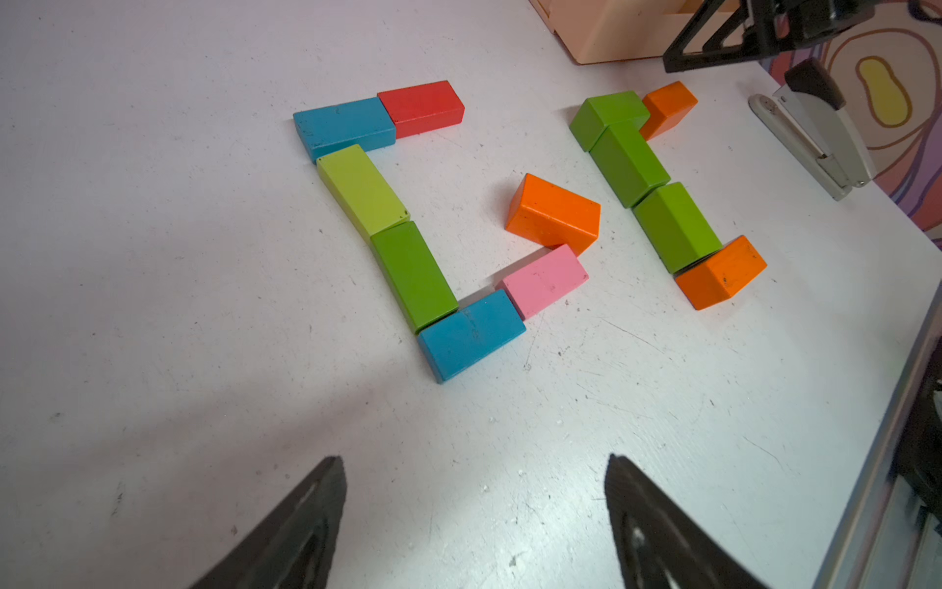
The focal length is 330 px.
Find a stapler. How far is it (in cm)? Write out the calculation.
Position in the image: (816, 137)
Opposite edges: (785, 84), (855, 187)
Size in pixels = √((855 − 785)² + (187 − 84)²) = 125 px
Real size ≈ 13.5 cm
Distance = focal length × real size ÷ size in pixels = 330 × 13.5 ÷ 125 = 35.6 cm
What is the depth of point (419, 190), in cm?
23.6
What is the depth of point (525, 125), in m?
0.291
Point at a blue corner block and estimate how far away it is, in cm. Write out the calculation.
Position in the image: (471, 334)
Opposite edges: (427, 359), (516, 310)
Size in pixels = √((516 − 427)² + (359 − 310)²) = 102 px
Real size ≈ 6.0 cm
Distance = focal length × real size ÷ size in pixels = 330 × 6.0 ÷ 102 = 19.4 cm
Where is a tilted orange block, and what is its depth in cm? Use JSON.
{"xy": [553, 214], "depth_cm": 22.3}
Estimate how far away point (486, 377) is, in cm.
19.9
